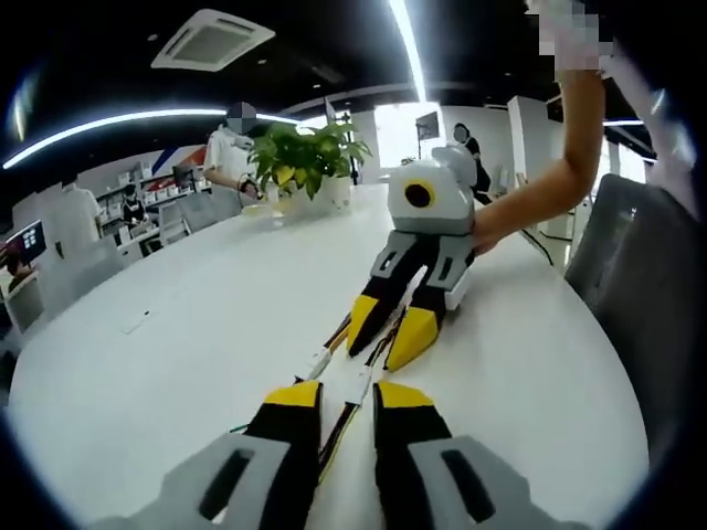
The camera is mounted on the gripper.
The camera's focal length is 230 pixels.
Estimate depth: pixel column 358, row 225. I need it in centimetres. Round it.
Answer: Roughly 55 cm
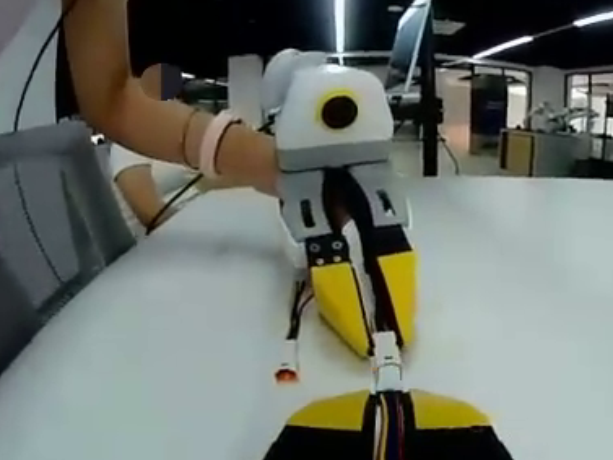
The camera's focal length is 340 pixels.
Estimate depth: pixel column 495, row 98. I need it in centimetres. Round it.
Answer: Roughly 469 cm
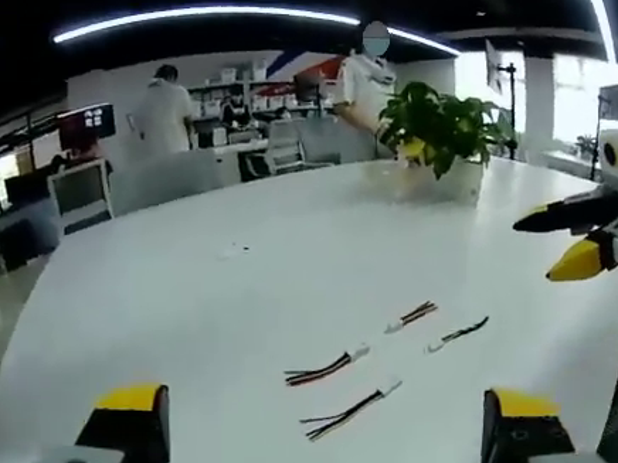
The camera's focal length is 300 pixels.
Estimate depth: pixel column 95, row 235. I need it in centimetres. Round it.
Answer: Roughly 76 cm
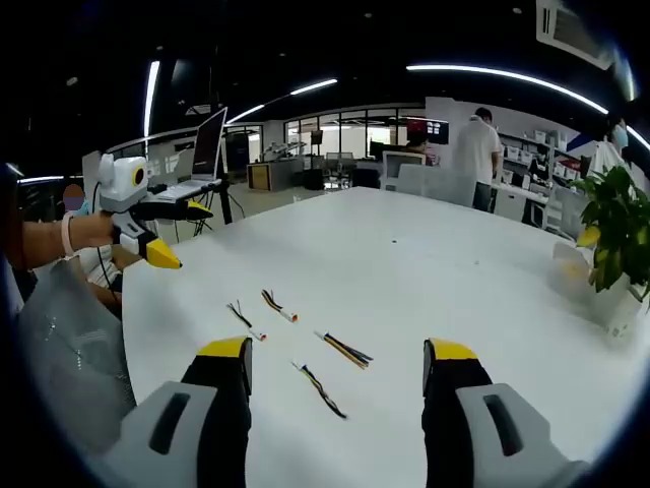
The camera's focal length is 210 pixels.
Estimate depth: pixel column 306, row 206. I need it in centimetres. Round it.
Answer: Roughly 82 cm
